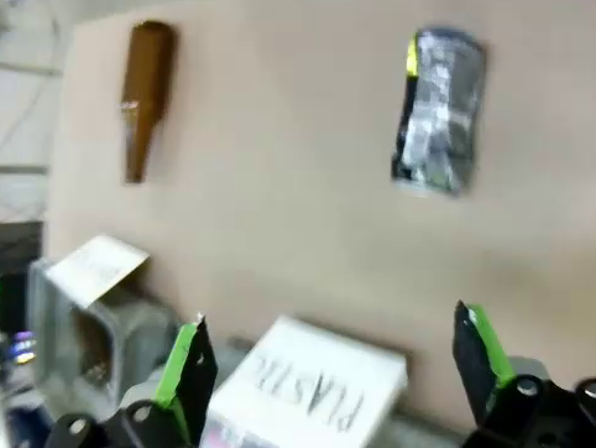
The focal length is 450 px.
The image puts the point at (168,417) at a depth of 10cm.
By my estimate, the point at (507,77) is 29cm from the camera.
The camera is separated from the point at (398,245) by 35cm.
